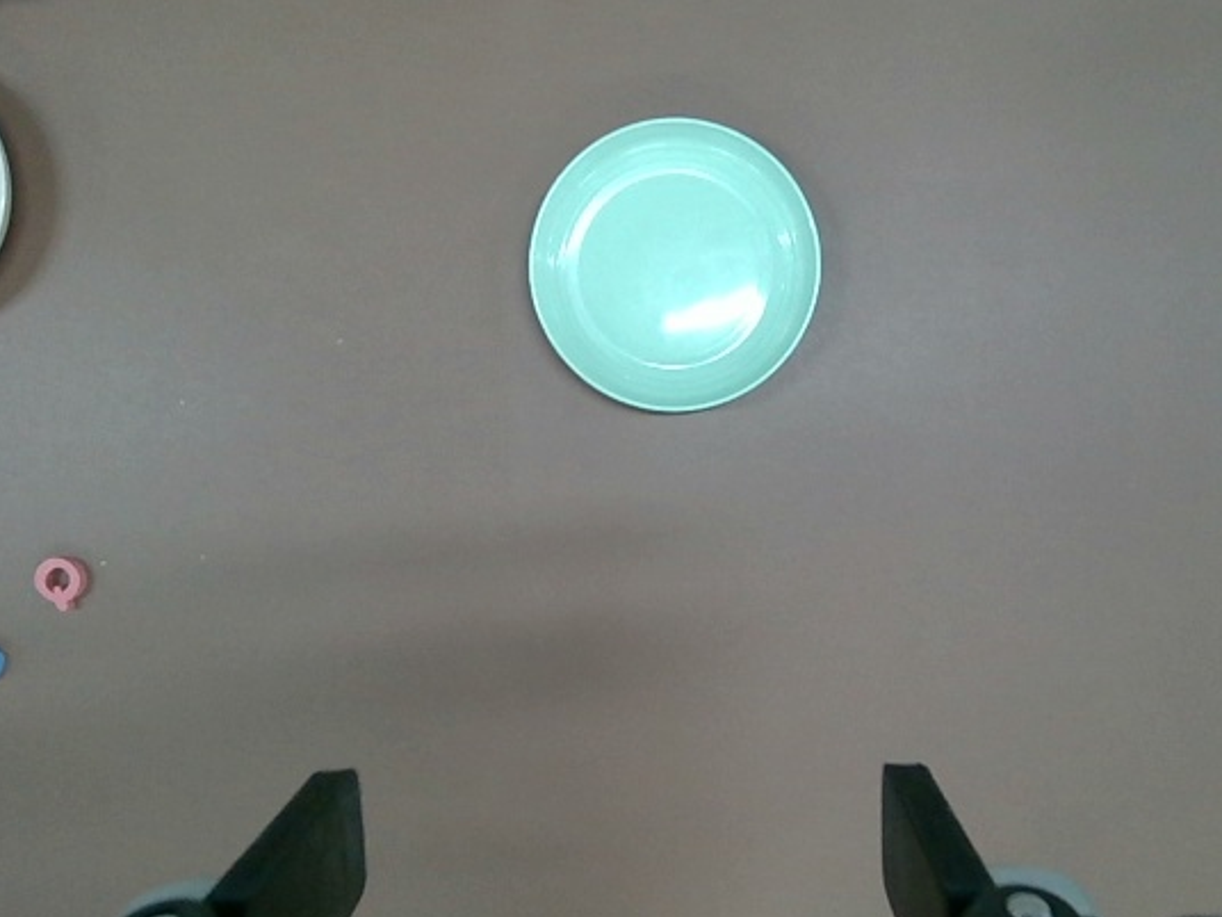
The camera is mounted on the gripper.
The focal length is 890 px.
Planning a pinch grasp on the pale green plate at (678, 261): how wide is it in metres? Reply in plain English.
I'd estimate 0.201 m.
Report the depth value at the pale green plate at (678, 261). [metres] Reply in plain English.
0.620 m from the camera.
